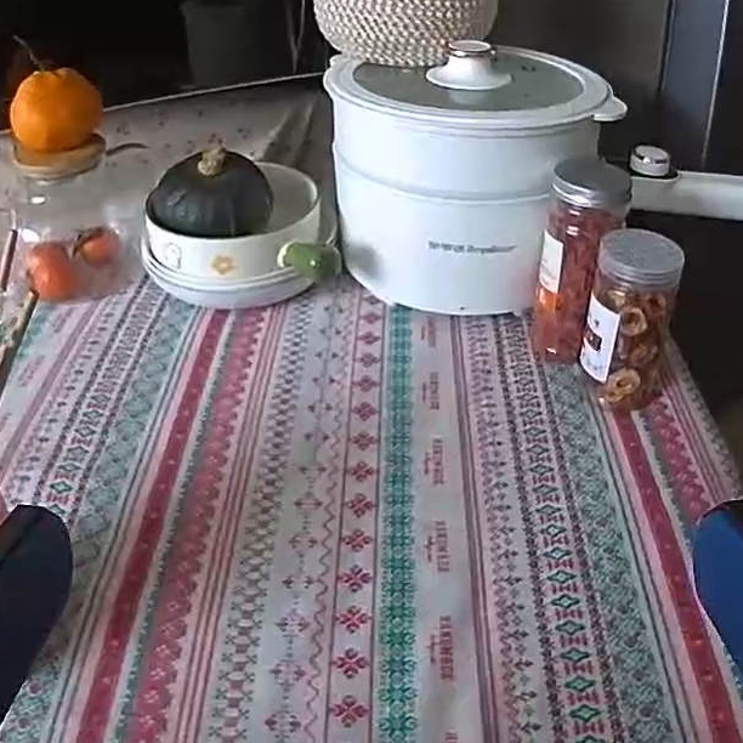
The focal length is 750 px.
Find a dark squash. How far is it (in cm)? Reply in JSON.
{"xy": [209, 194], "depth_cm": 59.1}
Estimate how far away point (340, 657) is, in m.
0.352
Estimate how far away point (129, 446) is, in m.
0.481
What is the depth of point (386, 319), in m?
0.614
